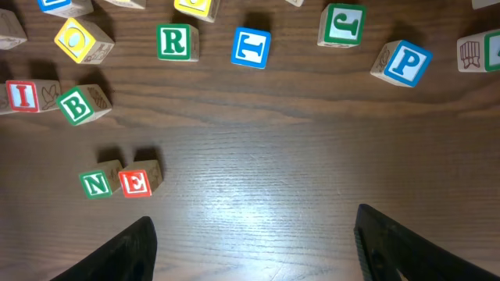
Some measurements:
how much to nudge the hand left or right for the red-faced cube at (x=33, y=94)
0.207m to the left.

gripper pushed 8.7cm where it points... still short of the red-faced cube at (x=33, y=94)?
Yes.

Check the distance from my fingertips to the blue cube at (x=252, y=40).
0.167m.

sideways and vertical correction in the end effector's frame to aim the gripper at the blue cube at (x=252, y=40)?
0.003m to the right and 0.059m up.

